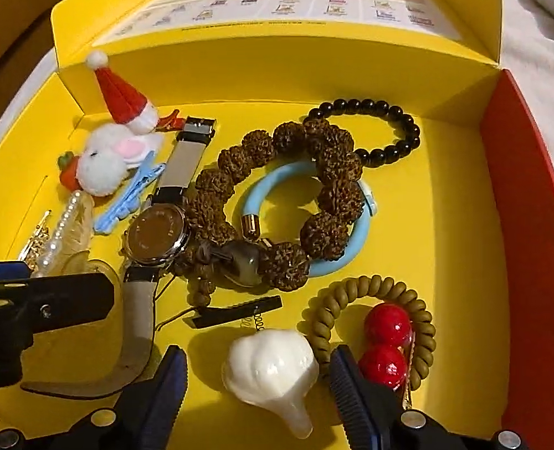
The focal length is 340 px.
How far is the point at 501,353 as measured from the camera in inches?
5.01

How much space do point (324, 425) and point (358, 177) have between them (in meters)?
0.105

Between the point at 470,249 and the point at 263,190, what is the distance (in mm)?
111

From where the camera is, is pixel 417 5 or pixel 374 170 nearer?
pixel 374 170

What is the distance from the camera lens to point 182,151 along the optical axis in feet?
0.667

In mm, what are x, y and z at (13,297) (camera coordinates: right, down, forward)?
(-78, 19, 79)

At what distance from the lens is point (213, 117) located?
0.227 m

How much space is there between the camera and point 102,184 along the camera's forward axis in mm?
176

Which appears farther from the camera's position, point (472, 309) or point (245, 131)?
point (245, 131)

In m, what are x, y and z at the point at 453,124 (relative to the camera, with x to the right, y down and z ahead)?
(0.119, -0.071, 0.205)

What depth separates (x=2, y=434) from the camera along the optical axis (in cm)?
5.3

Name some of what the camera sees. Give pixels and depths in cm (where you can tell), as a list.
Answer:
- red box wall [535,272]: 12.0 cm
- box lid [292,6]: 22.0 cm
- white shell-shaped clip [272,372]: 10.5 cm
- brown bead bracelet [292,200]
- black bead bracelet [380,126]
- blue bangle [353,245]

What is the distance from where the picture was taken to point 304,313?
5.81 inches

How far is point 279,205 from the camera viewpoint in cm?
17.9

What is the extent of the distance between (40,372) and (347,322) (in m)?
0.166

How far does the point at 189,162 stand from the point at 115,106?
0.071 meters

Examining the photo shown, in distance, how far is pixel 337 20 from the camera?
0.648 feet

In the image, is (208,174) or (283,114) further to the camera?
(283,114)
